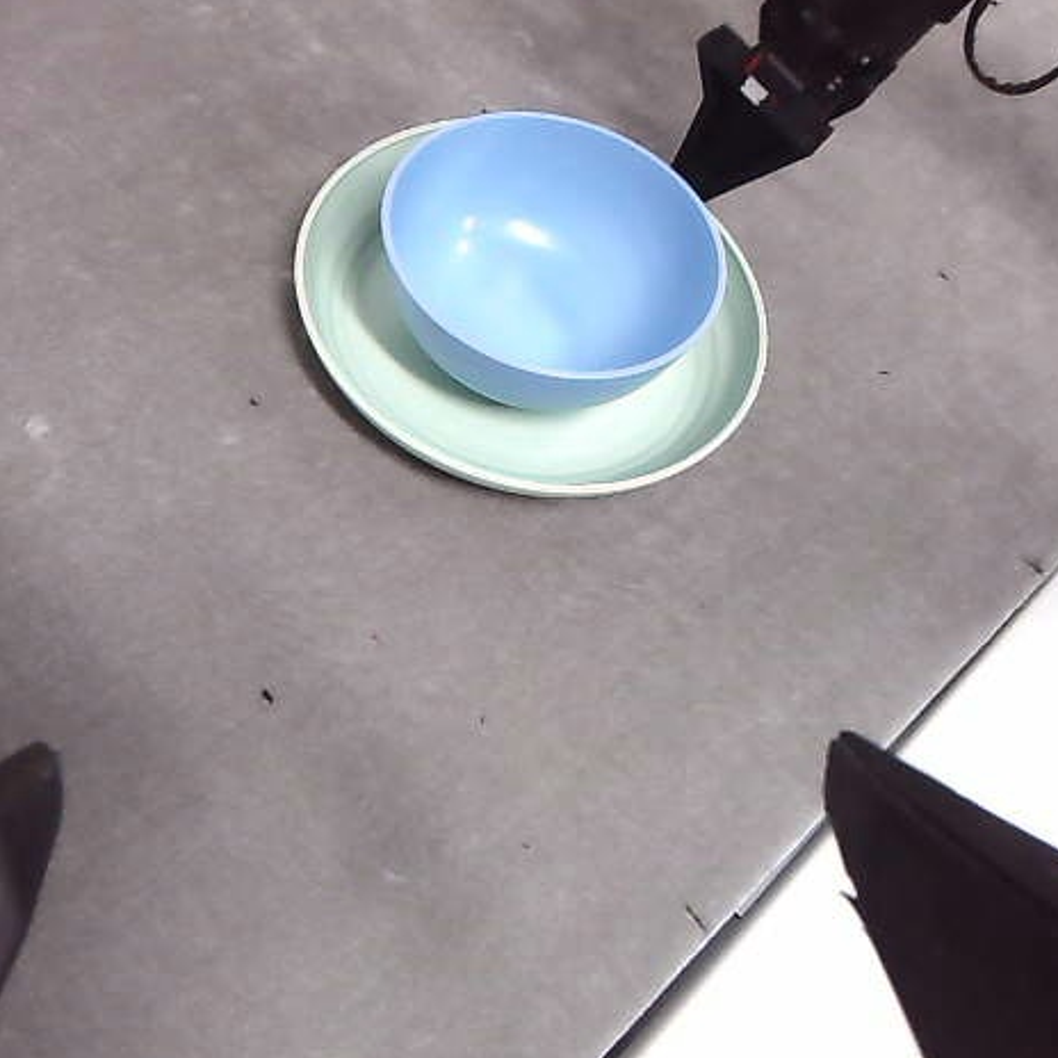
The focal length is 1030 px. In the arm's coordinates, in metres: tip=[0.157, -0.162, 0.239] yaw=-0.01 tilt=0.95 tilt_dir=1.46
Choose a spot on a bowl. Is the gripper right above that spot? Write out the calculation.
Bowl: at (550, 247)
Where the gripper would land: (350, 1032)
Gap right in the image ≈ 0.071 m
Gap up in the image ≈ 0.311 m
Image right, in the arm's axes = (cos(yaw), sin(yaw)) = (cos(-0.01), sin(-0.01)) = (1.000, -0.010)
Image up, in the arm's axes = (-sin(yaw), cos(yaw)) = (0.010, 1.000)
Move = gap right × image right + gap up × image up = 0.071 × (1.000, -0.010) + 0.311 × (0.010, 1.000) = (0.074, 0.310) m
Goal = tip + move = (0.157, -0.162) + (0.074, 0.310) = (0.231, 0.148) m
Length of the move = √(0.074² + 0.310²) = 0.319 m
Lined up (within 0.02 m)? 0.319 ≥ 0.02, so no
